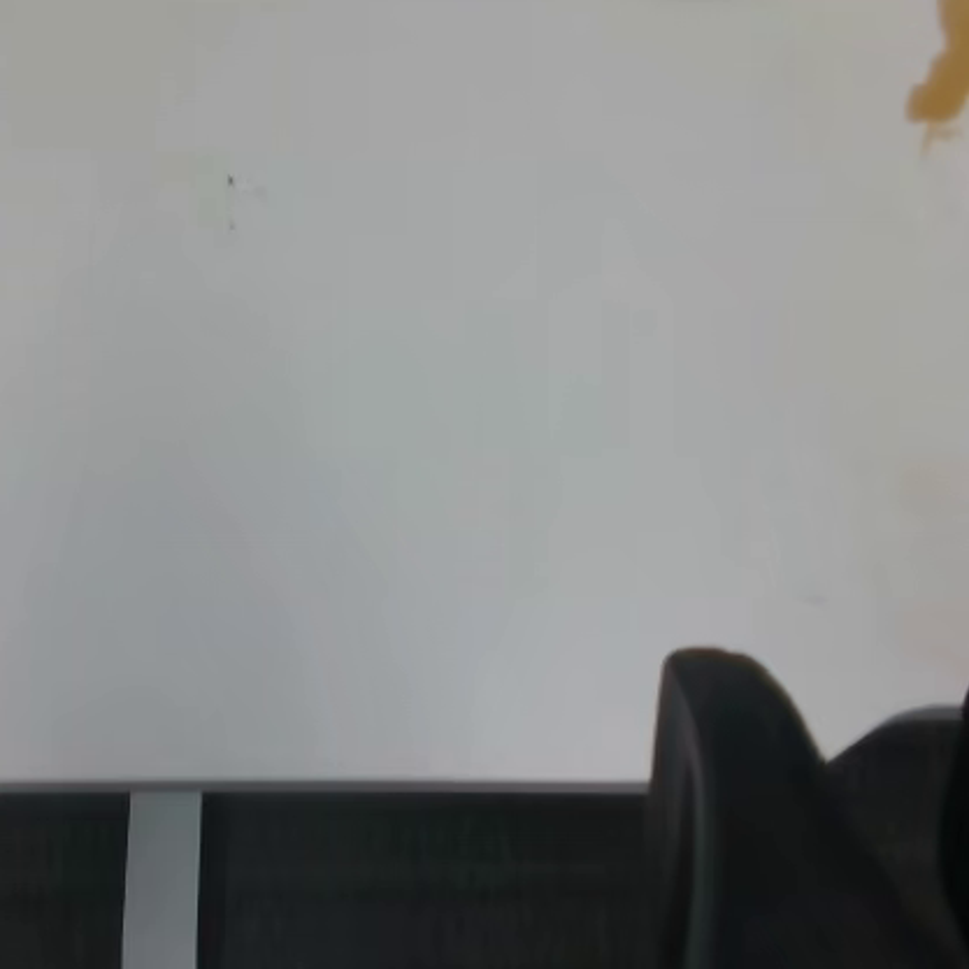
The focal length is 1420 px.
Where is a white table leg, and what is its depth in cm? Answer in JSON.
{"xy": [161, 881], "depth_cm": 135.2}
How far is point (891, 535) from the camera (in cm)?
50.1
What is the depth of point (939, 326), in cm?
53.7
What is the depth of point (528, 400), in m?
0.53
